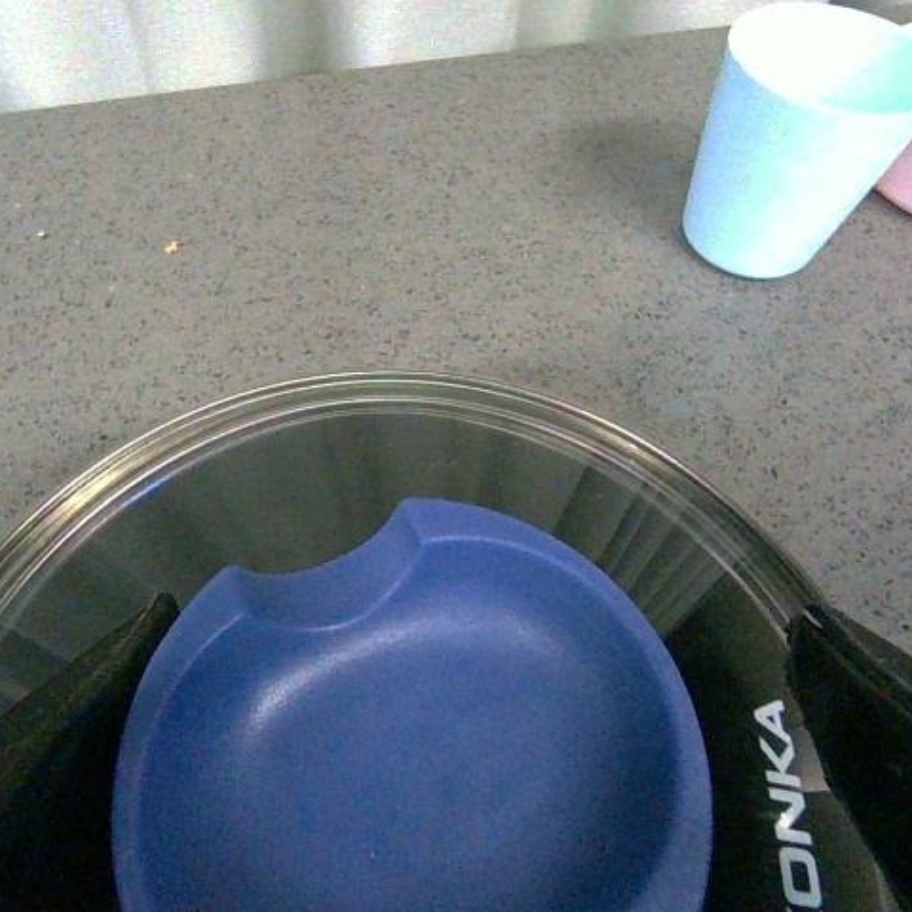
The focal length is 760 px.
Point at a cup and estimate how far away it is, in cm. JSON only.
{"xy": [764, 170], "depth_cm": 27.2}
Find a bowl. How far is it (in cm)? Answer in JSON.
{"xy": [439, 717], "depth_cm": 8.5}
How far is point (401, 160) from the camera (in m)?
0.35
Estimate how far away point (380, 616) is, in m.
0.09
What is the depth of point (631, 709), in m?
0.08
